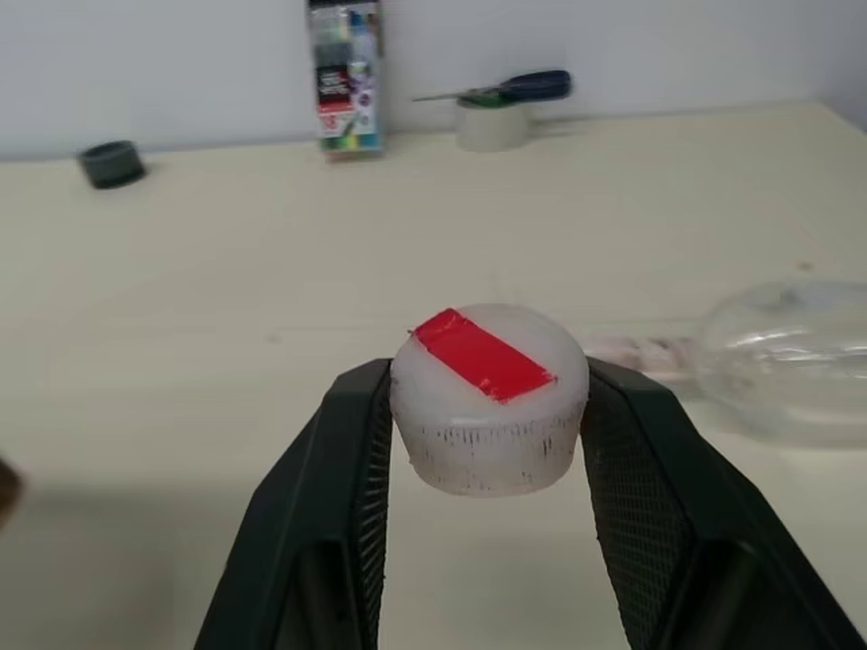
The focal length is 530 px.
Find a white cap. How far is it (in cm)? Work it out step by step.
Location: (468, 439)
Edges: (390, 400), (587, 400)
Size in the image = 587 - 390 = 197 px
Real size: about 3.2 cm
Depth = focal length * real size / size in the image = 530 * 3.2 / 197 = 8.6 cm
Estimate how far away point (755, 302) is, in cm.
24.7
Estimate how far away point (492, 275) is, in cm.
37.9
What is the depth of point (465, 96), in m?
0.572
